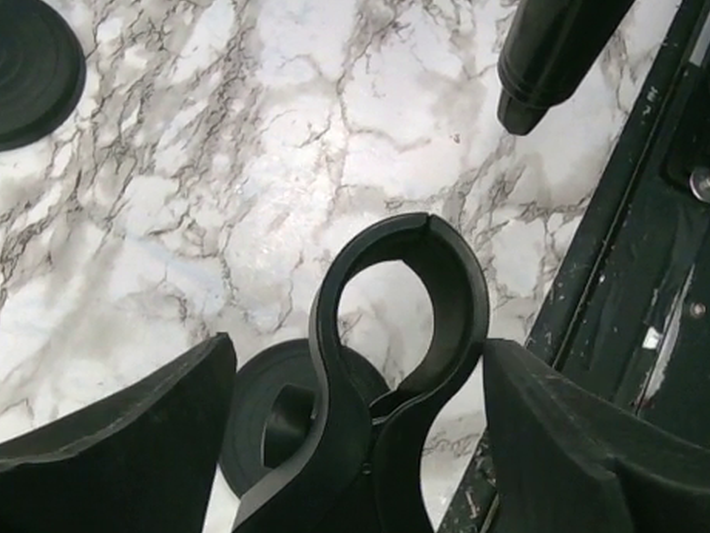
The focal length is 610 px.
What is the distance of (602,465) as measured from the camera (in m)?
0.073

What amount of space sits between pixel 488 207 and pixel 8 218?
30.6 cm

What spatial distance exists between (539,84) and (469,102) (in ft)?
0.767

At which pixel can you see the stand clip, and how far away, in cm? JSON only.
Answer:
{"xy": [400, 319], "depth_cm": 39.3}

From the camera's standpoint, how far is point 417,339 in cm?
39.1

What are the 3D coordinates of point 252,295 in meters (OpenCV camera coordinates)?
(-0.064, 0.018, 0.383)

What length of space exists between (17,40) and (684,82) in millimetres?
480

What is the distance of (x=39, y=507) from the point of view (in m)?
0.066

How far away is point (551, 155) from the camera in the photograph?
0.437 m

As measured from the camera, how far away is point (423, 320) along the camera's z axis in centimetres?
39.5

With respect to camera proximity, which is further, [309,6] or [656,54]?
[656,54]

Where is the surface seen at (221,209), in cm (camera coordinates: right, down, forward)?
(-8.5, -3.6, 39.4)

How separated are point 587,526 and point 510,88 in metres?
0.181

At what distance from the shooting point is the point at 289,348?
37.0 cm

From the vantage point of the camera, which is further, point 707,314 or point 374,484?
point 707,314

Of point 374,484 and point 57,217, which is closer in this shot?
point 374,484

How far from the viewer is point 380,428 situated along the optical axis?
0.144 metres

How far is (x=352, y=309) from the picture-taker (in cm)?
39.0
